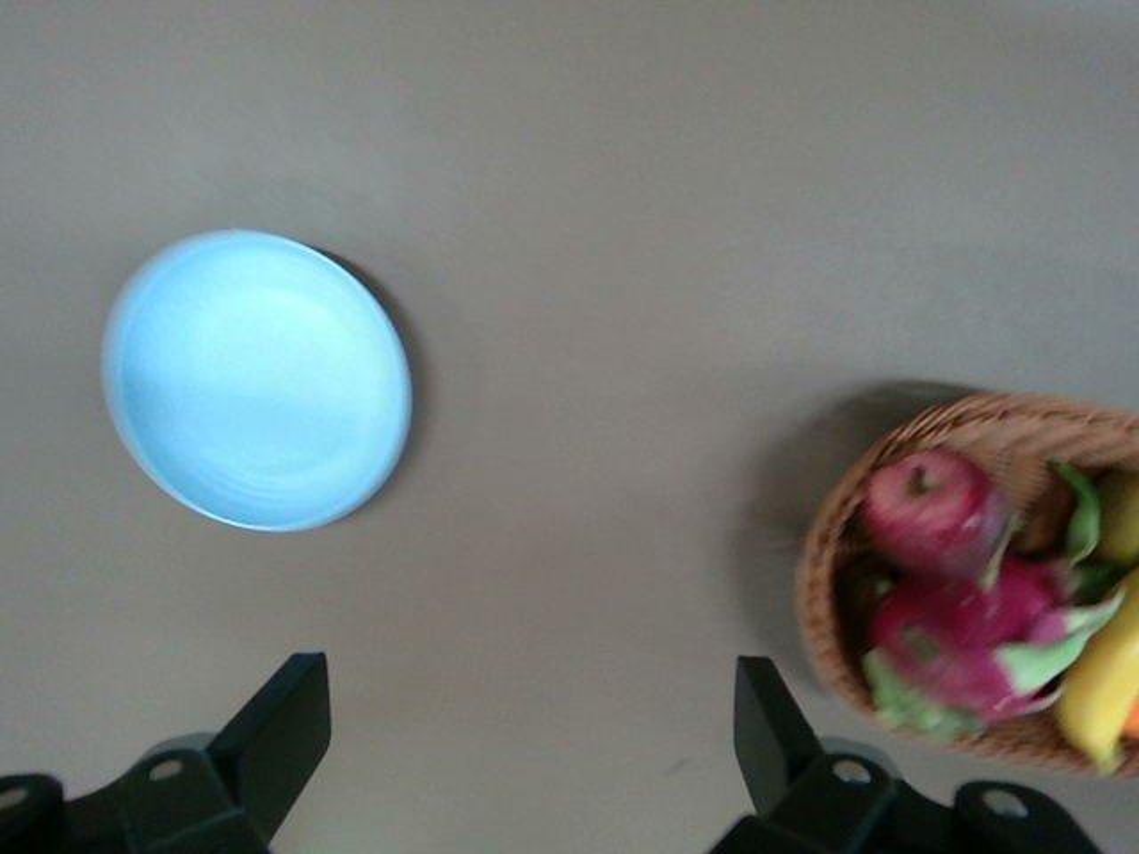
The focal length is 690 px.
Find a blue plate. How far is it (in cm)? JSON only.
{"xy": [258, 378], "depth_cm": 46.7}
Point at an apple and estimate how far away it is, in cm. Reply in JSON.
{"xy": [935, 515], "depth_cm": 36.4}
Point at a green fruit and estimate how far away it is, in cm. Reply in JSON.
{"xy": [1113, 499], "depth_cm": 44.9}
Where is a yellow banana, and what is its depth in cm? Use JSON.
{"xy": [1100, 684], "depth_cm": 41.1}
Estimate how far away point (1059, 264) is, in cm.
45.4
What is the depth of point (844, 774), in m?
0.104
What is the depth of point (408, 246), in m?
0.455
